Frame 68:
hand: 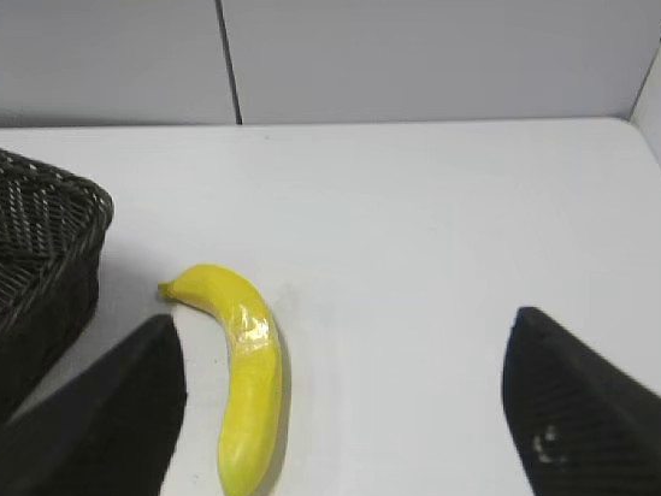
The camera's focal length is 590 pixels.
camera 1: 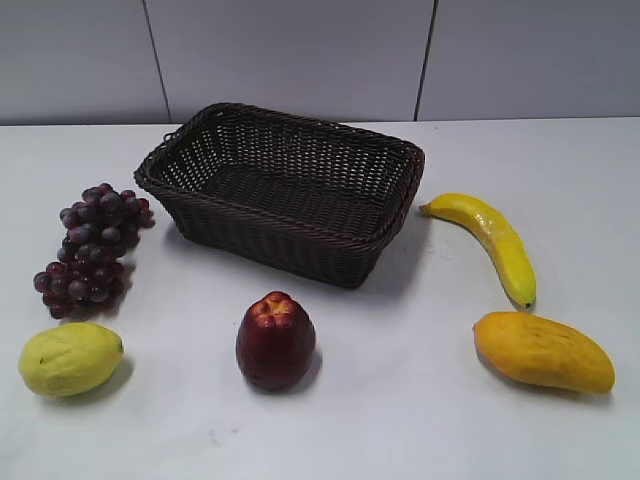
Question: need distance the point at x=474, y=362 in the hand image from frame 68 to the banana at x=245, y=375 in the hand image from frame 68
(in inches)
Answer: approx. 5.9 in

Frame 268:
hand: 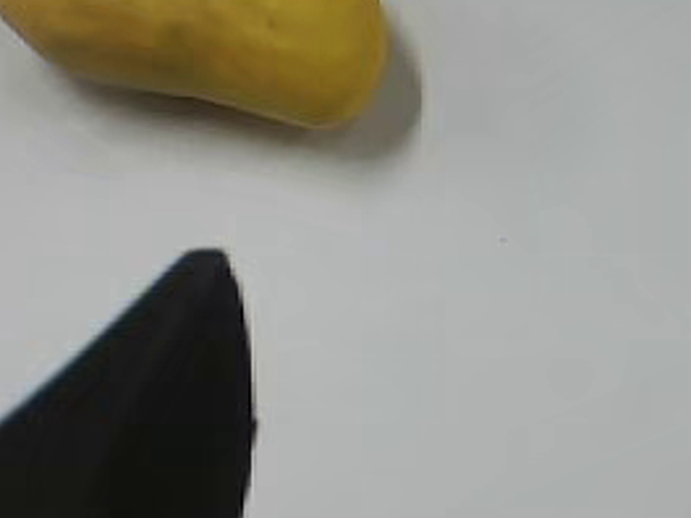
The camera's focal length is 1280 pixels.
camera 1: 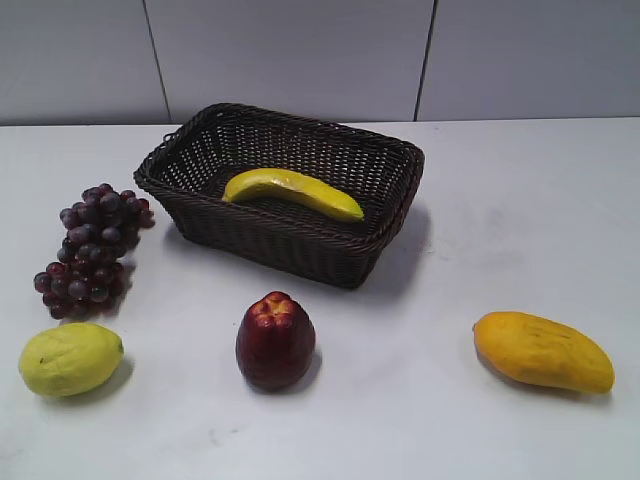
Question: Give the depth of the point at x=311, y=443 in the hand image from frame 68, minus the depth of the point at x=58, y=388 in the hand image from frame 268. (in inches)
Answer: 10.3 in

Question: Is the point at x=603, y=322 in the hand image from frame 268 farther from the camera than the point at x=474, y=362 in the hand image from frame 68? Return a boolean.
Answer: false

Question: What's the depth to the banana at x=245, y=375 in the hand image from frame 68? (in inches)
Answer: approx. 14.2 in

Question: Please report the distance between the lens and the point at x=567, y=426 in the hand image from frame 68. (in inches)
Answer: approx. 3.7 in

